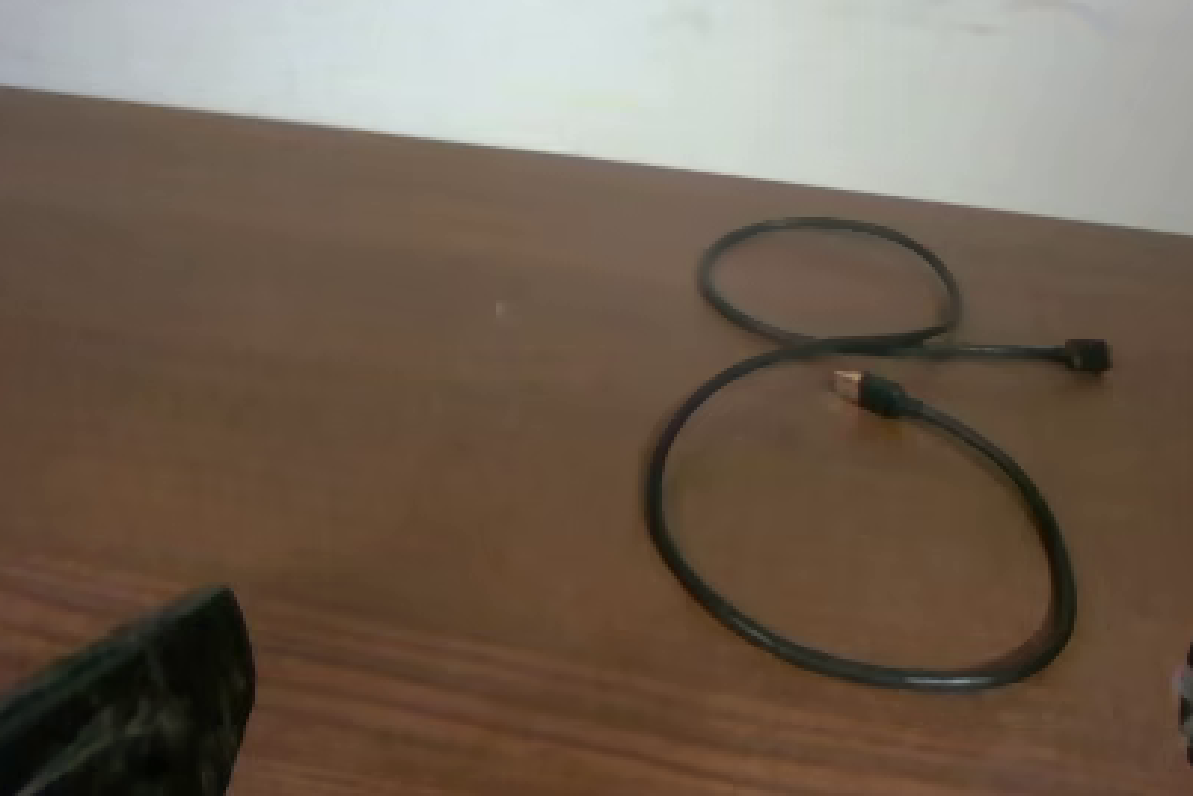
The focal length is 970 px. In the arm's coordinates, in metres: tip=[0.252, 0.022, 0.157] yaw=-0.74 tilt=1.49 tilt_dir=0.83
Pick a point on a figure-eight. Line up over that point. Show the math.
Figure-eight: pixel (859, 669)
Going straight down, the gripper lands: below the picture
Gap right in the picture ≈ 0.053 m
Gap up in the picture ≈ 0.139 m
Picture right, in the arm's axes = (cos(yaw), sin(yaw)) = (cos(-0.74), sin(-0.74)) = (0.738, -0.674)
Picture up, in the arm's axes = (-sin(yaw), cos(yaw)) = (0.674, 0.738)
Move = gap right · picture right + gap up · picture up = 0.053 · (0.738, -0.674) + 0.139 · (0.674, 0.738) = (0.133, 0.067) m
Goal = tip + move = (0.252, 0.022) + (0.133, 0.067) = (0.385, 0.089) m
Length of the move = √(0.133² + 0.067²) = 0.149 m
Lined up to begin with (within 0.02 m)? 0.149 ≥ 0.02, so no
